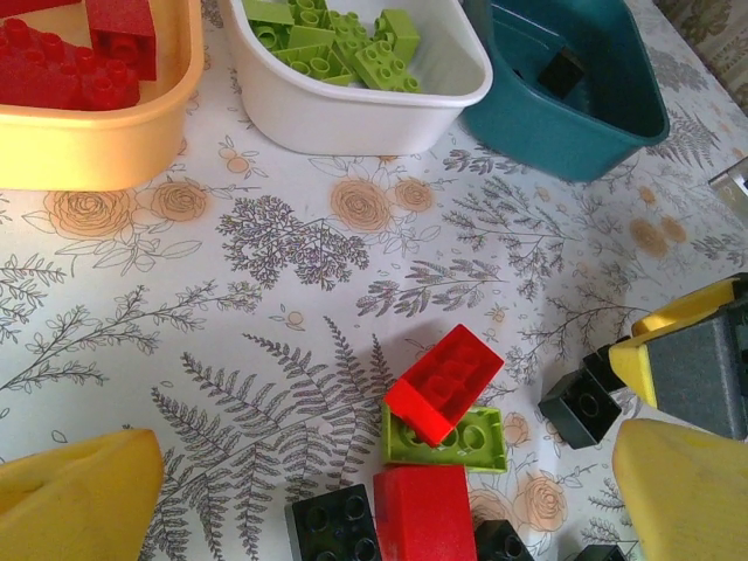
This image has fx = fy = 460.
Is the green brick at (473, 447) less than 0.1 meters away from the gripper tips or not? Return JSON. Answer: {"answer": false}
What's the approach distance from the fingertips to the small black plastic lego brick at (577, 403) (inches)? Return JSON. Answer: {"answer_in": 4.9}
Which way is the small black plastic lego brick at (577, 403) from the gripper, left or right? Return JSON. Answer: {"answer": "right"}
